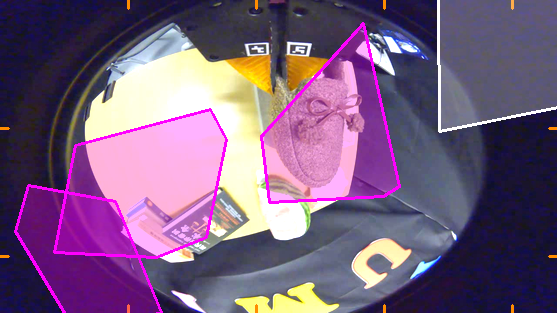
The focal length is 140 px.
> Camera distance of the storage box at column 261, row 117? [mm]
357 millimetres
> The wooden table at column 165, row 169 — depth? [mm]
314 millimetres
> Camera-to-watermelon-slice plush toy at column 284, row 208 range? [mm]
376 millimetres
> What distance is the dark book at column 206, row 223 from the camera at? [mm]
345 millimetres
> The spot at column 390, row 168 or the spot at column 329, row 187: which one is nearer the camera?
The spot at column 329, row 187
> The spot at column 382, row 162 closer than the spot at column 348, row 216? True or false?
False
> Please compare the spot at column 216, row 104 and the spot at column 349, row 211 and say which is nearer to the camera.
The spot at column 216, row 104
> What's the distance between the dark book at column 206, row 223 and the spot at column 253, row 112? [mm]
407 millimetres
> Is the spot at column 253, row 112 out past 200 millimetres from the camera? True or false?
True
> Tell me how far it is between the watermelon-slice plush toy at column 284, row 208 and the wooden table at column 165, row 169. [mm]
377 millimetres
